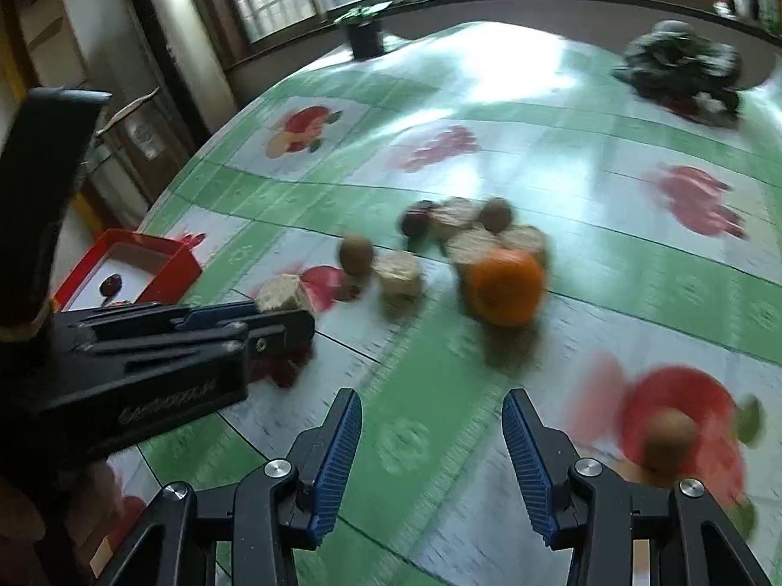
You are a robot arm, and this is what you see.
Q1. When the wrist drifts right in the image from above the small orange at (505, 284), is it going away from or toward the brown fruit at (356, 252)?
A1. Away from.

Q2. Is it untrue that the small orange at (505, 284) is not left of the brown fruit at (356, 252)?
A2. No.

